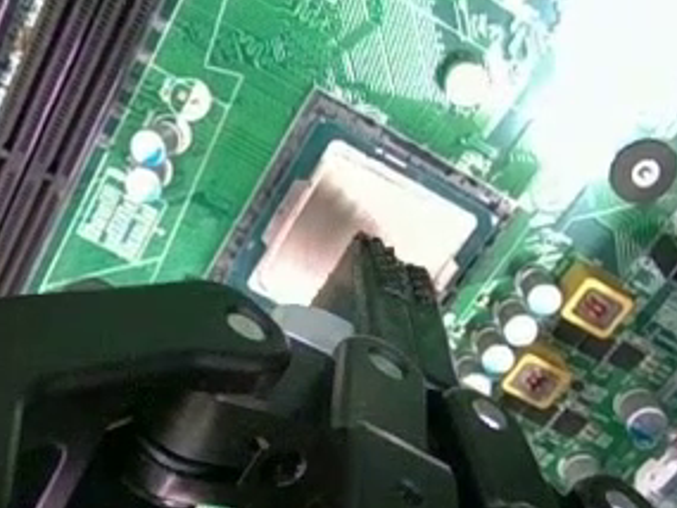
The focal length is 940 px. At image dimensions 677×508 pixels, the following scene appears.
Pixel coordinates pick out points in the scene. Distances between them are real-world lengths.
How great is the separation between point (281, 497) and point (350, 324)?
4.5cm

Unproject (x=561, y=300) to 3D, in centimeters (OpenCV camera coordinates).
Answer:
(4.1, 0.9, 17.6)

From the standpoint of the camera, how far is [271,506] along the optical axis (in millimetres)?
106

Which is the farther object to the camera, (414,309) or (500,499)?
(414,309)

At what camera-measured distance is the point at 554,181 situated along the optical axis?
6.87 inches

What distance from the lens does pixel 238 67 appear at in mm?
165

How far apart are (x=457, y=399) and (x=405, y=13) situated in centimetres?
7.0

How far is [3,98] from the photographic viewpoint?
161 millimetres

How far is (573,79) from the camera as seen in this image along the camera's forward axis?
167 millimetres

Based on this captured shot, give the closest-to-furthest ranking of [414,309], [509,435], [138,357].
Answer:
[138,357] → [509,435] → [414,309]

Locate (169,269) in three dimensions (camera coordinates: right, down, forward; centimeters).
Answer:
(-3.2, 0.3, 18.0)

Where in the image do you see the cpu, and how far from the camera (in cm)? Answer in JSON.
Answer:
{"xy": [324, 229], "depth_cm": 17.2}

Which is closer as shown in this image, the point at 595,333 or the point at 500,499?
the point at 500,499

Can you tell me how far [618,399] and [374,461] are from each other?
0.115m

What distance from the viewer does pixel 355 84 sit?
16.7cm

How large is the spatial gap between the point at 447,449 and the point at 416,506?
0.027 metres

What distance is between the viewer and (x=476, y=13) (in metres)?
0.162

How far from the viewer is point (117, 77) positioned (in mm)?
163
